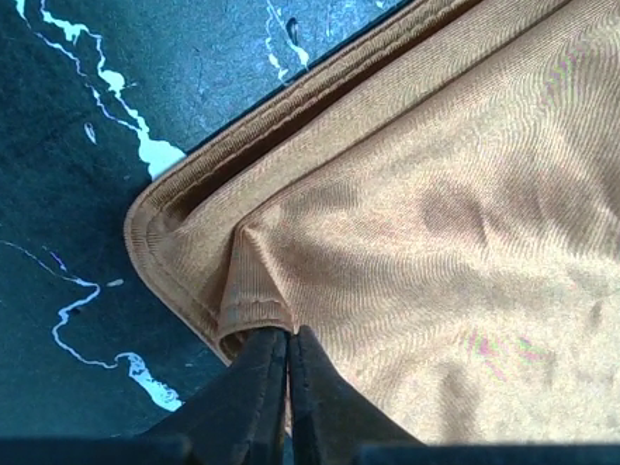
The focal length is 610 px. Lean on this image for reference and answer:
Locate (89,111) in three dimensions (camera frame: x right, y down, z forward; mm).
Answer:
(-45, -25, 124)

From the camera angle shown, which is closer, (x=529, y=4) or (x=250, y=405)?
(x=250, y=405)

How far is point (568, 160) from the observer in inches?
6.73

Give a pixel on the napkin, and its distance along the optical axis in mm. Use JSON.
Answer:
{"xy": [554, 195], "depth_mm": 174}

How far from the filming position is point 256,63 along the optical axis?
0.435 feet

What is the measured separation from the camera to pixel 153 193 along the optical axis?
0.443ft

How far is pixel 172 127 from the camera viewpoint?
0.13 metres

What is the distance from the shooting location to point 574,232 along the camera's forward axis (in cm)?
18.2

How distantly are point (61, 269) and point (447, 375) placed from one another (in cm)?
12.4

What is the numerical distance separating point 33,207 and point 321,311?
76 mm

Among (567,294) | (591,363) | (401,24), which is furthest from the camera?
(591,363)

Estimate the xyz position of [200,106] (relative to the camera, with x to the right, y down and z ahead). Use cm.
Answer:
(-2.4, -2.7, 13.2)

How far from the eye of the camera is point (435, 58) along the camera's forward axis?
14.6cm

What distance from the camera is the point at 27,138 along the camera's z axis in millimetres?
122

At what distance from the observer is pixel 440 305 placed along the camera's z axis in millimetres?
178

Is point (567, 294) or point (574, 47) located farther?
point (567, 294)

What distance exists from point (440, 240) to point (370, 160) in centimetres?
3.3

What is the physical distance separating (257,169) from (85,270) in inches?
1.82
